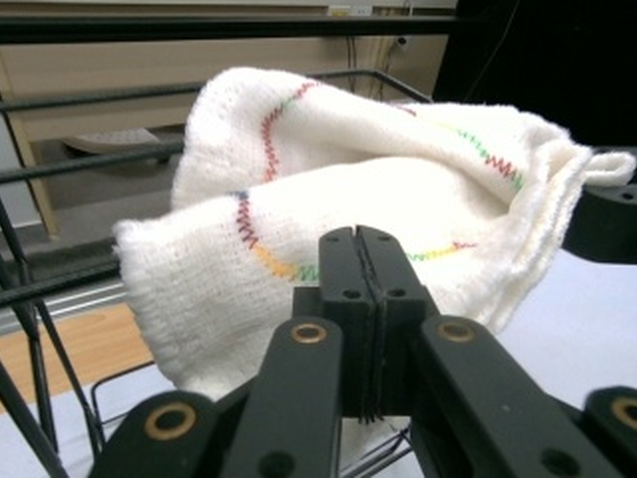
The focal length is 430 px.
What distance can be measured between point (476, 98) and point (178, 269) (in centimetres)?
152.8

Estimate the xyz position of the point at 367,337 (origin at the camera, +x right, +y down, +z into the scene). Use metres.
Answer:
(0.009, 0.018, 0.079)

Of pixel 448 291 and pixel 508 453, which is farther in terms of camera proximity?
pixel 448 291

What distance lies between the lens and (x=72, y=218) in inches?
55.97

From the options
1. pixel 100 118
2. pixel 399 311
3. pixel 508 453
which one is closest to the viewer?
pixel 508 453

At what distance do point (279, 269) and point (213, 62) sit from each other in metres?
1.337

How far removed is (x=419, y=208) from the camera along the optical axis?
13.9 cm

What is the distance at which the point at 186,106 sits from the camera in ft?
4.427

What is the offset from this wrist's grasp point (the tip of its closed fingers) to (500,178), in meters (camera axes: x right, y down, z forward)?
(0.050, -0.027, 0.023)

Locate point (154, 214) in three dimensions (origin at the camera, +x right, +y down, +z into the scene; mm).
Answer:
(-576, -87, 1498)

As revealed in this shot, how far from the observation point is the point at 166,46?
1213 millimetres

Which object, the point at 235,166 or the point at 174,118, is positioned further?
the point at 174,118

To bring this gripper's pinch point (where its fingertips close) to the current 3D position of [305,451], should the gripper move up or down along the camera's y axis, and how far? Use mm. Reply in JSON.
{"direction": "down", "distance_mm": 17}

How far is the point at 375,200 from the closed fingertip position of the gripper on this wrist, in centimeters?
3.4

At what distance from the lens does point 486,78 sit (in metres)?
1.423

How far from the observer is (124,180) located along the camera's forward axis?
162.8cm

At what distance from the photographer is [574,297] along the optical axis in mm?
527

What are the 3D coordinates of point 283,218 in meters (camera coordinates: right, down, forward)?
(-0.011, -0.006, 0.134)

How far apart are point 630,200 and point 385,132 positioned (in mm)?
72

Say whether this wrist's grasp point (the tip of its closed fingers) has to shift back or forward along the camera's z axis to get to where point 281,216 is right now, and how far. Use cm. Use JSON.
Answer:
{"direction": "forward", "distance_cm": 2.0}

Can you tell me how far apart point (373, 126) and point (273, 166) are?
37mm

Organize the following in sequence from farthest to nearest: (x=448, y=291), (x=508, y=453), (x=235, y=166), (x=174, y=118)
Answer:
(x=174, y=118) → (x=235, y=166) → (x=448, y=291) → (x=508, y=453)

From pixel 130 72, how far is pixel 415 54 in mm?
1012

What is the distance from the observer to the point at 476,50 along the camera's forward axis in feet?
4.540

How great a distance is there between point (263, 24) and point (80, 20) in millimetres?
371

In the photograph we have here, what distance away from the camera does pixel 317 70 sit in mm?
1523

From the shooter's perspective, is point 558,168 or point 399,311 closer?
point 399,311
